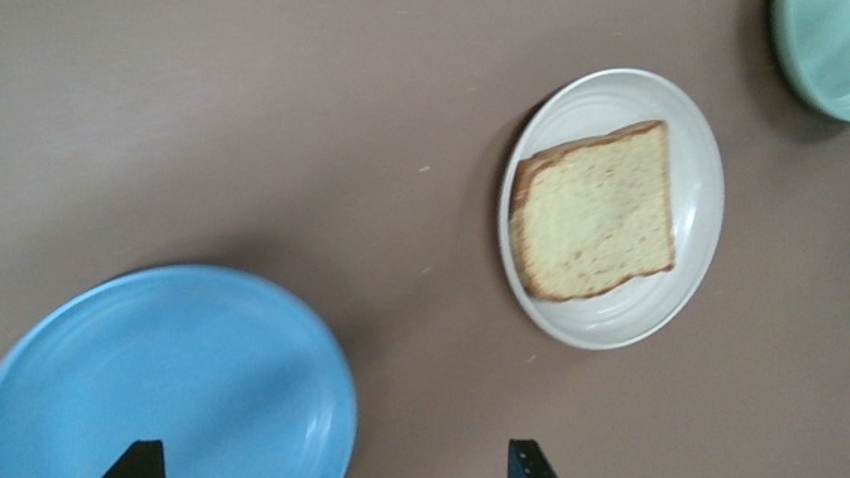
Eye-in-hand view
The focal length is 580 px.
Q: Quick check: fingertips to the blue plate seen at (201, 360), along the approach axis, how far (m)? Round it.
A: About 0.17 m, forward only.
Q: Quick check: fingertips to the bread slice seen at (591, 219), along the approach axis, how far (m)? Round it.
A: Around 0.25 m forward.
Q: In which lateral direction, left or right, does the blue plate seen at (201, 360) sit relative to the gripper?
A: Hmm, left.
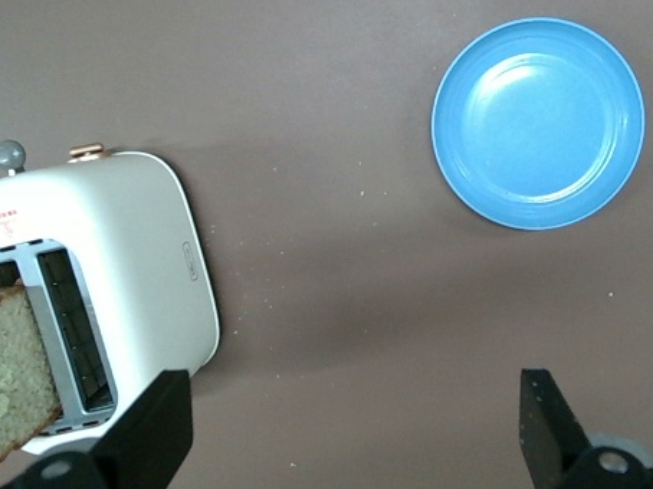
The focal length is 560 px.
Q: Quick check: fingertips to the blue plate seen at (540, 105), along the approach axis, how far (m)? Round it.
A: About 0.38 m, forward only.
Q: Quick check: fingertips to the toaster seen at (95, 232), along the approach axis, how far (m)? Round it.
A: Around 0.25 m forward.
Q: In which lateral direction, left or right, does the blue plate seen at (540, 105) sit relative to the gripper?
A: Hmm, right.
